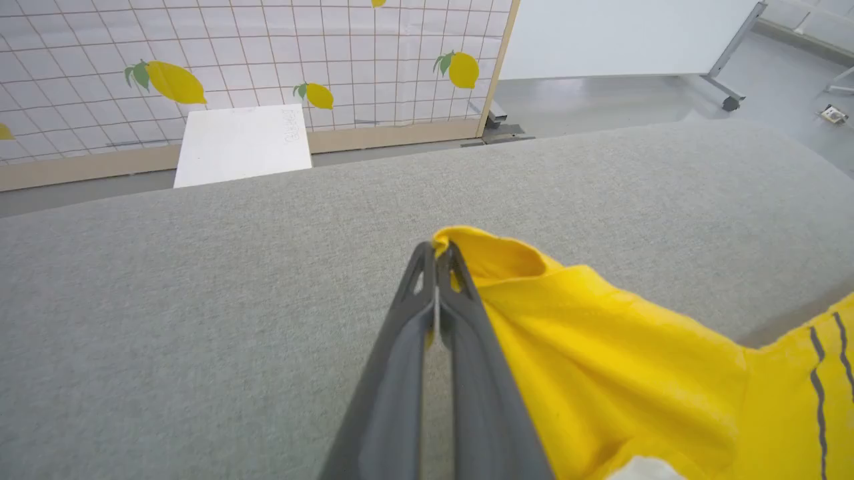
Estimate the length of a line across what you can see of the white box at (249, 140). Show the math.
Physical size ≈ 22.5 cm
Edges: (180, 150), (306, 132)
Apparent size = √((306 - 180)² + (150 - 132)²) = 127 px
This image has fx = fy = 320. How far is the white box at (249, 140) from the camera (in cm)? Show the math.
Distance from the camera = focal length · physical size / apparent size = 320 · 22.5 / 127 = 56.7 cm
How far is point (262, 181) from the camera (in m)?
0.267
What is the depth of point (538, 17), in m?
0.909
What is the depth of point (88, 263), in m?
0.198
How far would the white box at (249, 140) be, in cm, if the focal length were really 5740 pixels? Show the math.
Distance from the camera = focal length · physical size / apparent size = 5740 · 22.5 / 127 = 1016.9 cm
